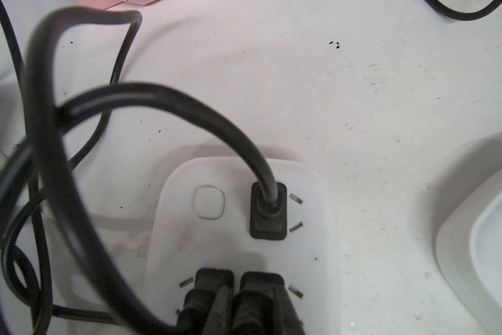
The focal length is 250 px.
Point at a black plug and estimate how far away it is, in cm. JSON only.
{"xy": [268, 214], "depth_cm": 11.8}
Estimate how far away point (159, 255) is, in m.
0.125
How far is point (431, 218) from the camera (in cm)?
15.1
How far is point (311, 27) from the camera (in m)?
0.203
